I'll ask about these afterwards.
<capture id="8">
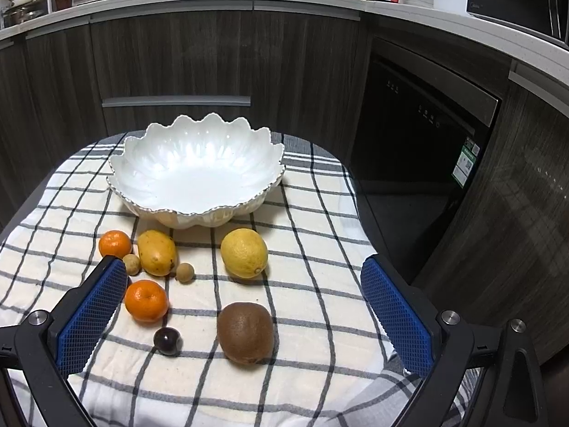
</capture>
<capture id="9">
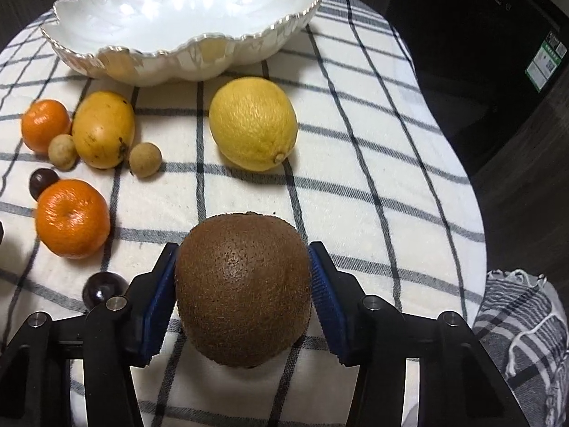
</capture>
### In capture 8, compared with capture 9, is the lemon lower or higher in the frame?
Lower.

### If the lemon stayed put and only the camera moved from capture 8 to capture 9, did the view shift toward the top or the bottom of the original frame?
The bottom.

